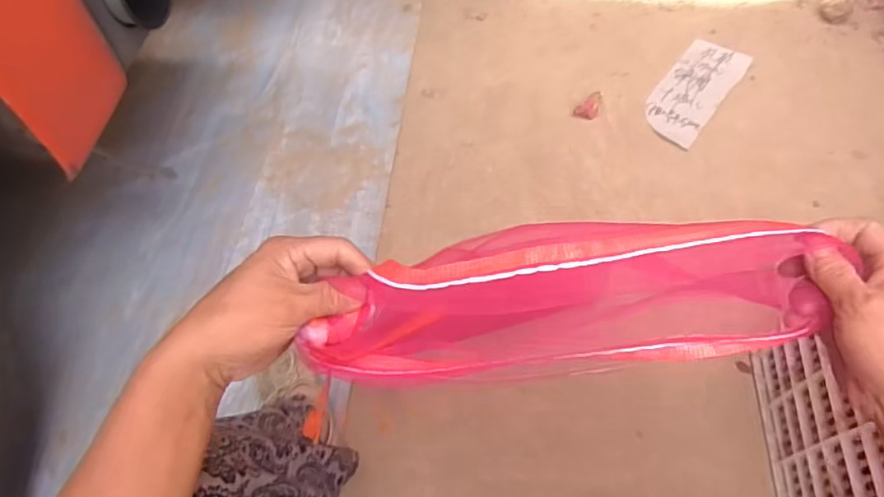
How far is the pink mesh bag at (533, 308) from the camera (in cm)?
38.6
